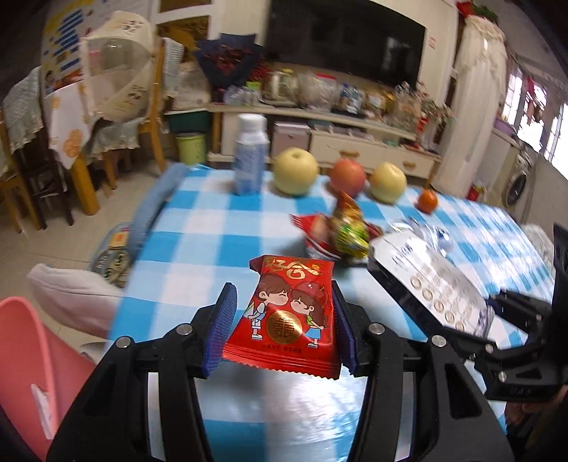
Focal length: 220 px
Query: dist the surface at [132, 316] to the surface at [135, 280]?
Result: 5.0 centimetres or so.
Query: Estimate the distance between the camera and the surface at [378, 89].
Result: The depth is 129.3 centimetres.
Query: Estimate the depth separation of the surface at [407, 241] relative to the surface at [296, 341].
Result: by 8.2 centimetres
